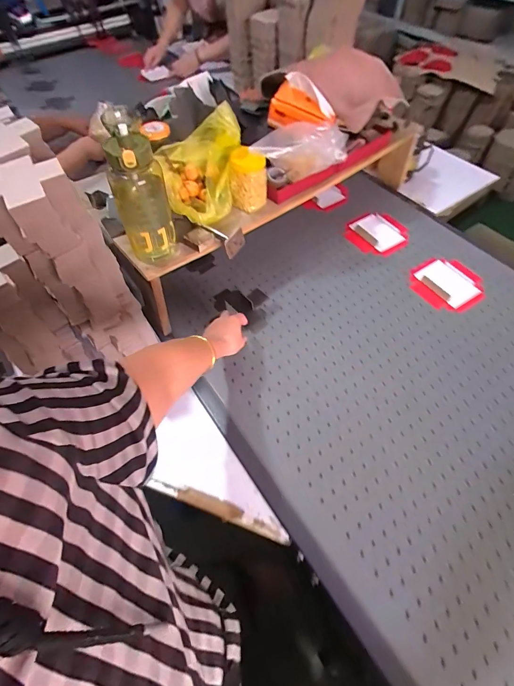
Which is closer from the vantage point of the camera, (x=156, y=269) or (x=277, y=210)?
(x=156, y=269)

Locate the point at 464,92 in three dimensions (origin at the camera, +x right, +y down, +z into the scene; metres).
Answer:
(1.253, -1.512, 2.087)

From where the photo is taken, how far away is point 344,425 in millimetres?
667

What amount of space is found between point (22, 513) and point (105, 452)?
7.6 cm

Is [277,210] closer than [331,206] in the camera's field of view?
Yes

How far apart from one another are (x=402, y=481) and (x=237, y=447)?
11.82 inches

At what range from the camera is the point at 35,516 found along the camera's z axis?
0.159 meters

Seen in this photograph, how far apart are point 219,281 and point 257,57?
102.5 centimetres

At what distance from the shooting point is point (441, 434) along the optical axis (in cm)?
65.1

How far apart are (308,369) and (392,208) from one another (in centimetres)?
64.9

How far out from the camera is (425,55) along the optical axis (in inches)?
80.53

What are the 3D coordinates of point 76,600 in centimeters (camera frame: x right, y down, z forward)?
(-8.9, 12.7, 17.1)

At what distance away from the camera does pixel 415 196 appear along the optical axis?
3.605 feet

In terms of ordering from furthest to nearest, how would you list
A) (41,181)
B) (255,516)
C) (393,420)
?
1. (393,420)
2. (255,516)
3. (41,181)

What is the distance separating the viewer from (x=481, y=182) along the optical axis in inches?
42.86

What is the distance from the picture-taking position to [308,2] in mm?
1044

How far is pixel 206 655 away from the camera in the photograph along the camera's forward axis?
0.832 feet

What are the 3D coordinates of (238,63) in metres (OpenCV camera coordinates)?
(-0.075, -1.125, 1.395)

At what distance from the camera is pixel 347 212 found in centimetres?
108.6

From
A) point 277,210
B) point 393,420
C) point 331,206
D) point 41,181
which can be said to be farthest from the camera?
point 331,206

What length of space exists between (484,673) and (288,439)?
408 mm

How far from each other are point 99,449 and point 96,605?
0.083 metres
